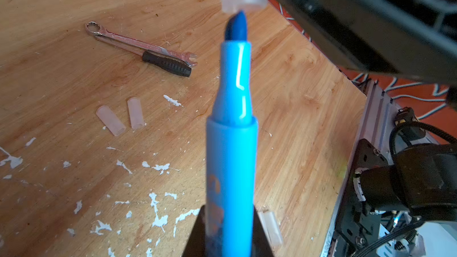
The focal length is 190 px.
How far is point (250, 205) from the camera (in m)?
0.061
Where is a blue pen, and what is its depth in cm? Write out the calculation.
Pixel: (234, 93)
Edges: (206, 146), (256, 146)
Size in the image = 256 - 206 = 50 px
Real size ≈ 1.5 cm
Depth = focal length * real size / size in the image = 190 * 1.5 / 50 = 5.7 cm
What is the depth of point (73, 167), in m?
0.209
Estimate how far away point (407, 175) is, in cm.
26.1
